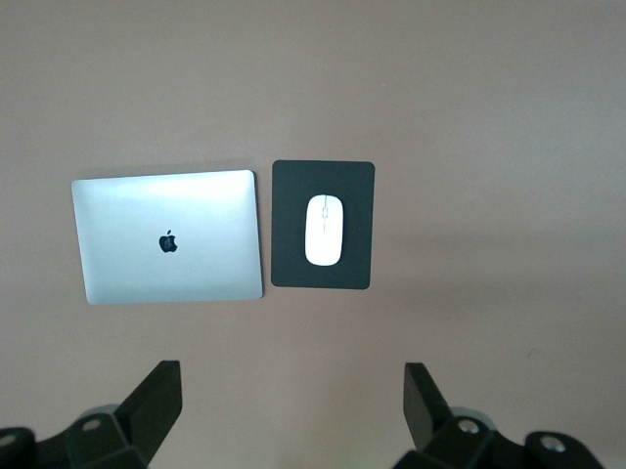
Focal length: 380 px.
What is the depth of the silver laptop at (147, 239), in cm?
64.4
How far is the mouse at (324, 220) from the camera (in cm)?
59.9
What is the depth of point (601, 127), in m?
0.59
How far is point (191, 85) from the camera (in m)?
0.60
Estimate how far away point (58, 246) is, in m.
0.63
